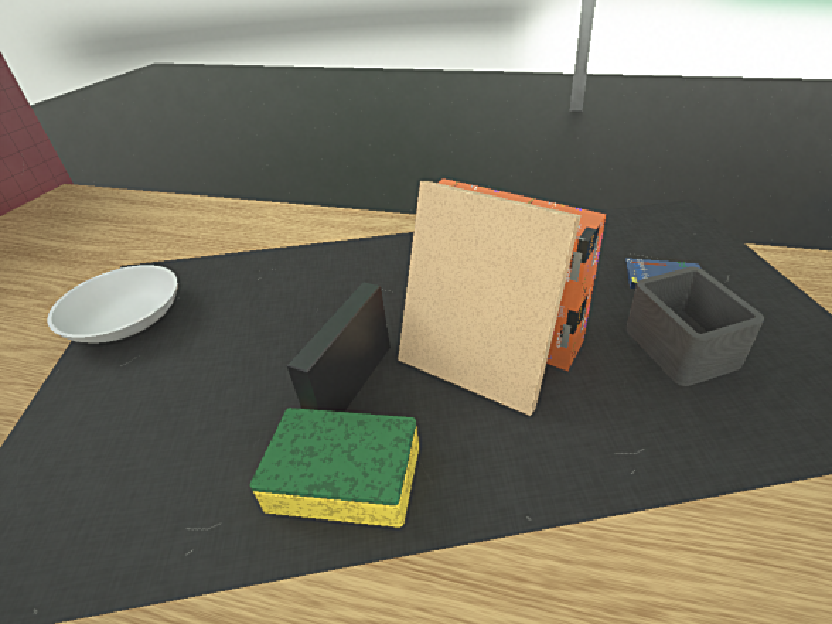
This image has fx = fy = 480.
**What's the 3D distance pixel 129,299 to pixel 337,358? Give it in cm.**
27.1 cm

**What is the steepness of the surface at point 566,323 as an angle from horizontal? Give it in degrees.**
89°

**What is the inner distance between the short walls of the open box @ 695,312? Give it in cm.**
6.3 cm

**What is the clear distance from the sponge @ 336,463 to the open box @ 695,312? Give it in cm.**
19.6 cm

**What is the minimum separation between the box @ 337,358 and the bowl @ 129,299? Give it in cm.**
18.0 cm

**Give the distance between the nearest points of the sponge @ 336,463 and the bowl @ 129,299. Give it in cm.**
18.1 cm

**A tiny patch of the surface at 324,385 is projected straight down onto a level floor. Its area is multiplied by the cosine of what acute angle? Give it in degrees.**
90°

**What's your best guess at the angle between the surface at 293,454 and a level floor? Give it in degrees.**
0°

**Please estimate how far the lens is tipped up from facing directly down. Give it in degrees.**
50°

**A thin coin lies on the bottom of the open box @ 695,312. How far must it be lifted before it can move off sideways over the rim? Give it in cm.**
4.3 cm

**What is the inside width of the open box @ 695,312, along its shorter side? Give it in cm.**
5.1 cm

